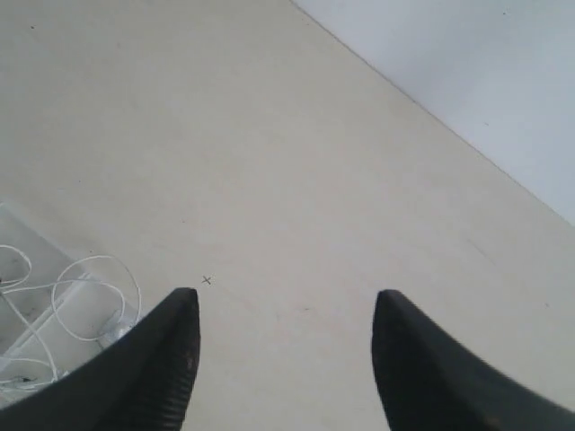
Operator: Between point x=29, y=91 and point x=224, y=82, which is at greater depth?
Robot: Point x=224, y=82
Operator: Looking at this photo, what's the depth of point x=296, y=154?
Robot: 20.6 in
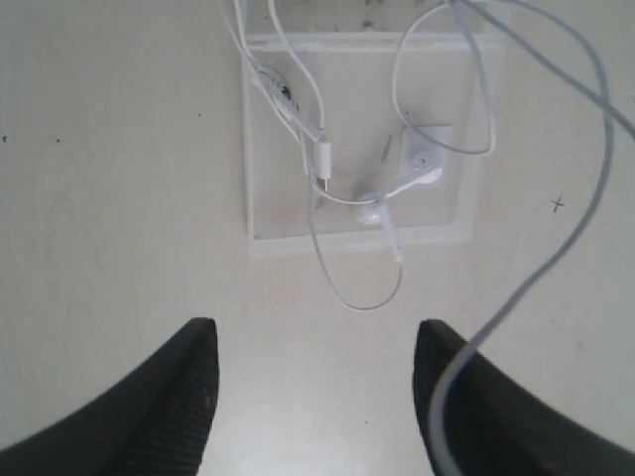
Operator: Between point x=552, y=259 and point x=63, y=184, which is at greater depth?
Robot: Point x=552, y=259
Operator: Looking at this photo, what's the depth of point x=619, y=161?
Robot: 10.4 in
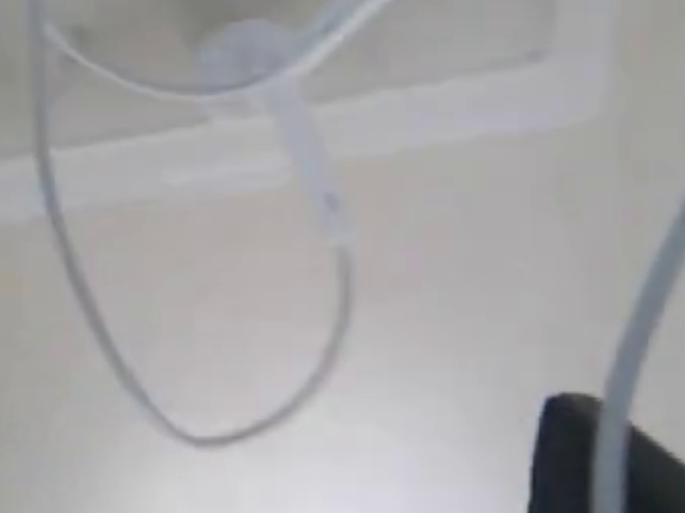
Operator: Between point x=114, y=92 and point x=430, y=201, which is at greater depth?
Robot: Point x=430, y=201
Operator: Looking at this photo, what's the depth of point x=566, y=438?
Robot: 4.4 in
